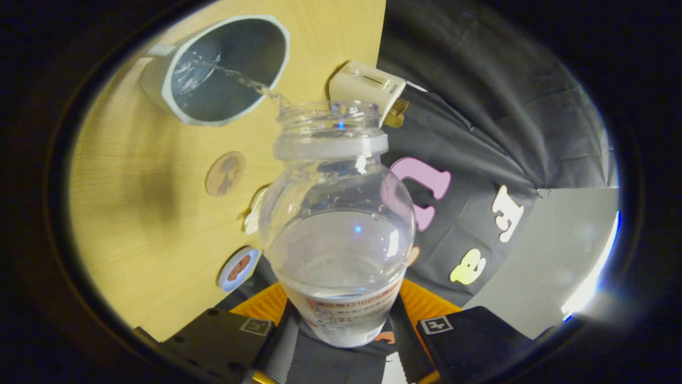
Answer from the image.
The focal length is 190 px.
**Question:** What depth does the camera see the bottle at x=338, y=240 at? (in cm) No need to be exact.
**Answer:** Estimated at 6 centimeters.

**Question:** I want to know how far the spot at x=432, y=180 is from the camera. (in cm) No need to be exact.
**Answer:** About 79 centimeters from the camera.

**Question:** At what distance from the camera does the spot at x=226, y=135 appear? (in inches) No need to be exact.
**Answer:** The depth is 9 inches.

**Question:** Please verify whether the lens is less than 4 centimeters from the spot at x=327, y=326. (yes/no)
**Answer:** No

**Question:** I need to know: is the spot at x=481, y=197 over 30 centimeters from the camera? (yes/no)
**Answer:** Yes

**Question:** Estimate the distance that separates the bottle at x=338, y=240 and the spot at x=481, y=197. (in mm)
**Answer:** Looks like 1032 millimeters.

